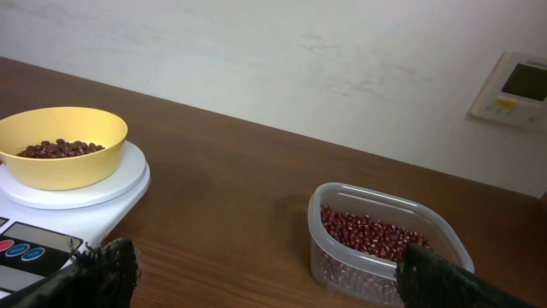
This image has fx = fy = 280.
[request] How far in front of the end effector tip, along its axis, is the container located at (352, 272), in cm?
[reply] Estimated 12.1 cm.
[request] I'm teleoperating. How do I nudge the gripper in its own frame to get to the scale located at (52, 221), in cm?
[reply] The TCP reaches the scale located at (52, 221) after a tool-frame translation of 21.1 cm to the left, 9.8 cm down and 14.0 cm forward.
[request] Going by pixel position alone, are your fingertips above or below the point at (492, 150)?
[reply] In the image, the fingertips are below the point at (492, 150).
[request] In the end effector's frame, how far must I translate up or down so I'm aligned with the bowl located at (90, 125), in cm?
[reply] In the gripper's frame, the vertical correction needed to align with the bowl located at (90, 125) is 4.0 cm down.
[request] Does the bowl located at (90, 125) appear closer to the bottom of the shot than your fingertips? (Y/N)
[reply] N.
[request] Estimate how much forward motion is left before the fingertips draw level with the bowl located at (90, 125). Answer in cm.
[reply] 25.4 cm along the approach axis.
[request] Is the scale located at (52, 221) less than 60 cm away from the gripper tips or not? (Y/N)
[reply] Y.
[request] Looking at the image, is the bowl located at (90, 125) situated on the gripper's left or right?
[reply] Should be left.
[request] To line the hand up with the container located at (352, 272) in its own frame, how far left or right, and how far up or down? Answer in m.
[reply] You'd move 0.077 m to the right and 0.141 m down.
